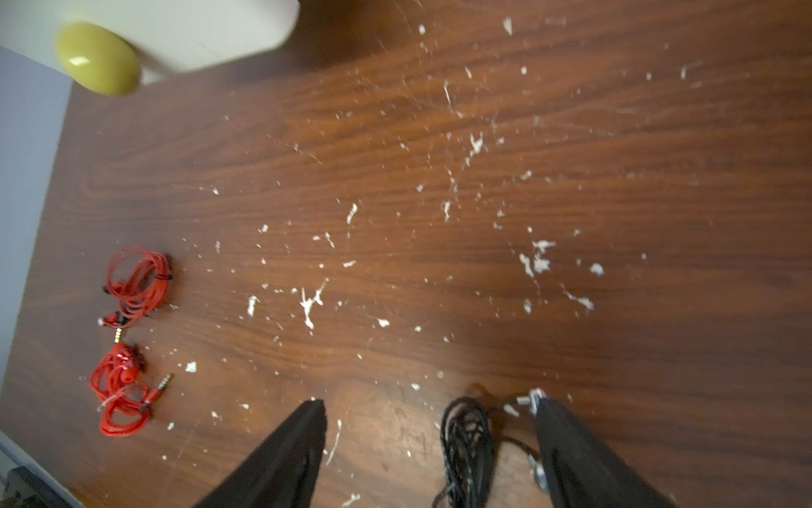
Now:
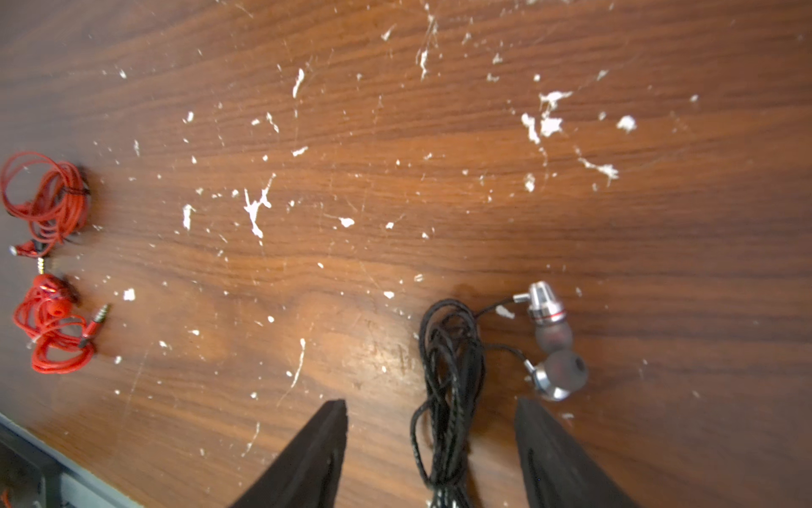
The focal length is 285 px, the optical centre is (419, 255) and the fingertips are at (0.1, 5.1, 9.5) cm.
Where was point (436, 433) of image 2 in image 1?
out of view
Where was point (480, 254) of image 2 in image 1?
[490, 359]
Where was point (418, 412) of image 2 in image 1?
[437, 498]
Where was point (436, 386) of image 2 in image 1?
[454, 475]
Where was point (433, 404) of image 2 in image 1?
[451, 491]
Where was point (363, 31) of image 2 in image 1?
[403, 183]
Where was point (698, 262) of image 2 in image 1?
[661, 381]
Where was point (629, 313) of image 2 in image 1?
[611, 419]
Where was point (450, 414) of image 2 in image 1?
[466, 502]
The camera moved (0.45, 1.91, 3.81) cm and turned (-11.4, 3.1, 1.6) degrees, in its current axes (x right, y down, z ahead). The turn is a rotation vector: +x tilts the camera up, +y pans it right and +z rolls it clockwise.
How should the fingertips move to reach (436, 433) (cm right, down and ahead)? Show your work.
In image 1: out of view, so can't triangulate
Depth by eye ~ 10.8 cm
Right of the camera ~ 0.6 cm
Down from the camera ~ 6.3 cm
From the fingertips = (right, down, depth) - fingertips = (0.6, 6.3, 10.8) - (0.1, 5.1, 9.5) = (0.5, 1.2, 1.3) cm
Between the fingers? maybe
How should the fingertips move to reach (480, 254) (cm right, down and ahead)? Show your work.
In image 1: (490, 359)
Lens distortion: small, but non-square pixels can throw off triangulation
Depth by eye ~ 11.4 cm
Right of the camera = (x - centre x) * depth / focal length = (480 - 419) * 11.4 / 285 = 2.4 cm
Down from the camera = (y - centre y) * depth / focal length = (254 - 255) * 11.4 / 285 = 0.0 cm
From the fingertips = (right, down, depth) - fingertips = (2.4, 0.0, 11.4) - (0.1, 5.1, 9.5) = (2.3, -5.1, 1.9) cm
Between the fingers? no
